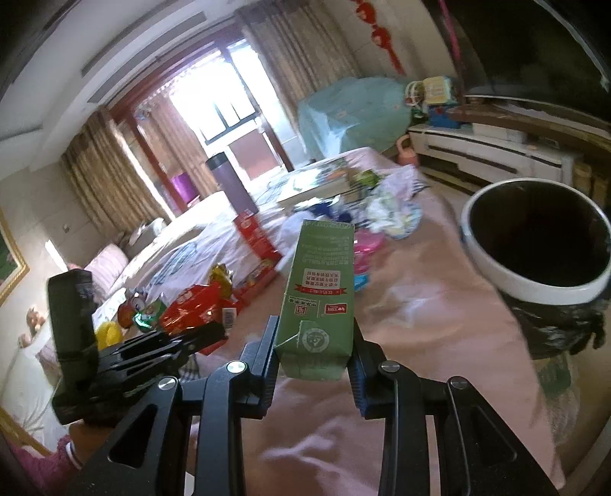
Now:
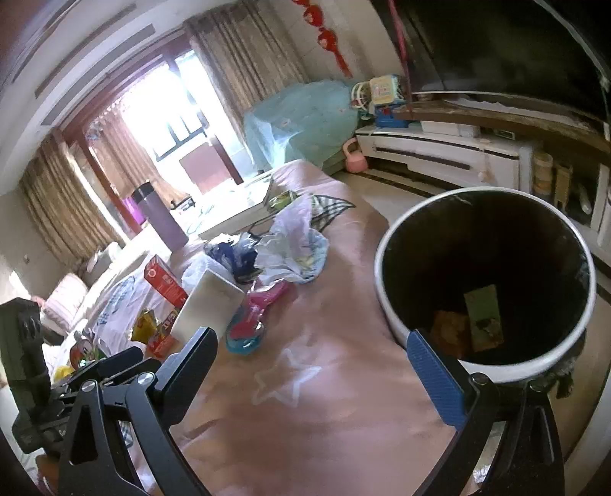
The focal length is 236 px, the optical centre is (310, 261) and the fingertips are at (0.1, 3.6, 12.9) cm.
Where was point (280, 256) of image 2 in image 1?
[387, 211]
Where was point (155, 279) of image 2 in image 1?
[247, 230]
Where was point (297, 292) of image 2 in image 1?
[394, 245]
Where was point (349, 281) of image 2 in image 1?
[442, 236]
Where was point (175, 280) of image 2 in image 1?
[265, 234]
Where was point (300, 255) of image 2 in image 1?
[402, 213]
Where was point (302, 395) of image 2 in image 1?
[416, 319]
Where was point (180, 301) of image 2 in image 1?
[271, 252]
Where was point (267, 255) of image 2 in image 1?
[375, 210]
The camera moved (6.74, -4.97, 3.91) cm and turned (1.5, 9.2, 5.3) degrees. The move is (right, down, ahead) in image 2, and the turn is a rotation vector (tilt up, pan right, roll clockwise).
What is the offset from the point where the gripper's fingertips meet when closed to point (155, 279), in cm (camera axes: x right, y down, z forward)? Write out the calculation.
In image 1: (247, 230)
Lens distortion: too large to triangulate
Depth by eye ≈ 27.3 cm
Right of the camera ≈ -21.3 cm
Down from the camera ≈ 2.4 cm
Offset = (right, down, depth) − fingertips = (-21.3, 2.4, 27.3) − (0.1, 3.6, 12.9) = (-21.4, -1.2, 14.4) cm
Between the fingers? no
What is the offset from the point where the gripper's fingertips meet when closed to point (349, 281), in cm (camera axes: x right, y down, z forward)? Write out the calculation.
In image 1: (442, 236)
Lens distortion: too large to triangulate
Depth by eye ≈ 20.7 cm
Right of the camera = (x − centre x) × depth / focal length = (349 − 310) × 20.7 / 236 = 3.4 cm
Down from the camera = (y − centre y) × depth / focal length = (281 − 261) × 20.7 / 236 = 1.8 cm
Offset = (right, down, depth) − fingertips = (3.4, 1.8, 20.7) − (0.1, 3.6, 12.9) = (3.3, -1.8, 7.8) cm
Between the fingers? no
